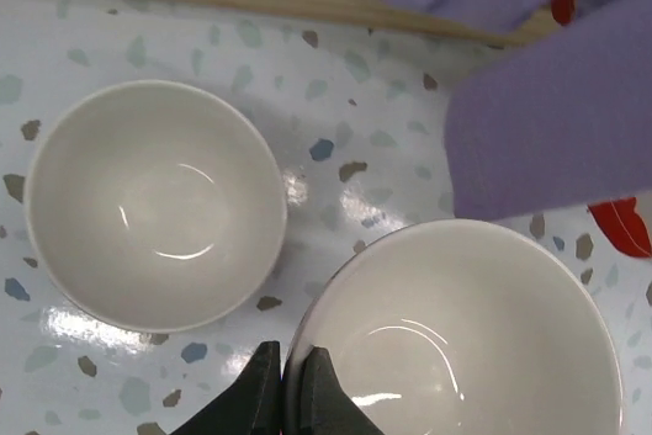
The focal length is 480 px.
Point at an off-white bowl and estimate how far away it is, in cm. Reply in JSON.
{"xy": [154, 196], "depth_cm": 25.9}
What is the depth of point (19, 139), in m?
0.259
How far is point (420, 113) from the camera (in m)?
0.302
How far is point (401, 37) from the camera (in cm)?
29.4
